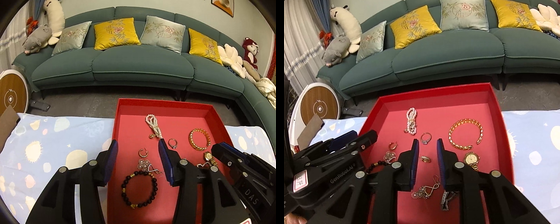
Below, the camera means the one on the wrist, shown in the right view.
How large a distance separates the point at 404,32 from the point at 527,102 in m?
1.099

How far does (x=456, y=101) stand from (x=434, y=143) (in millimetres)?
94

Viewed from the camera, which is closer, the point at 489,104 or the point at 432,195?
the point at 432,195

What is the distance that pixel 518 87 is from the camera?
672 millimetres

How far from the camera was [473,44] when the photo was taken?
544 millimetres

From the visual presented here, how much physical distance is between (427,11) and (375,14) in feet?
2.393

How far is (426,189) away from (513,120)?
183 mm

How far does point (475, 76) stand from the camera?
36.30 inches

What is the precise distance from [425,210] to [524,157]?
16.0 cm

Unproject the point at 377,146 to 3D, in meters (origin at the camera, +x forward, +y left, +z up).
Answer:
(0.232, 0.094, -0.071)

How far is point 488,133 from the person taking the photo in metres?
0.173

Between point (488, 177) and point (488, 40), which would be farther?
point (488, 40)

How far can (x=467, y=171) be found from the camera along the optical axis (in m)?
0.069

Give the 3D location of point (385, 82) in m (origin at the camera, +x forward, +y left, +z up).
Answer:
(0.826, 0.270, 0.216)

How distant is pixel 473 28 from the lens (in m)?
0.713

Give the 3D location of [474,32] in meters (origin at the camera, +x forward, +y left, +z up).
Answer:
(0.636, -0.356, 0.549)

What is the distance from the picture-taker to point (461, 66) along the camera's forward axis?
60.8cm

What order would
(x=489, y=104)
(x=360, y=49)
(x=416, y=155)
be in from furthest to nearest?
(x=360, y=49) → (x=489, y=104) → (x=416, y=155)

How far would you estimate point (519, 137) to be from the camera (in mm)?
143

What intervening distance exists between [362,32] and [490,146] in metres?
1.833

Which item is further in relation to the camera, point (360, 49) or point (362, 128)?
point (360, 49)

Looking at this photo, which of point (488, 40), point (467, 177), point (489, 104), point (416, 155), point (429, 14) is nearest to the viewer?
point (467, 177)

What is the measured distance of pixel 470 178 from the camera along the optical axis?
0.204 ft
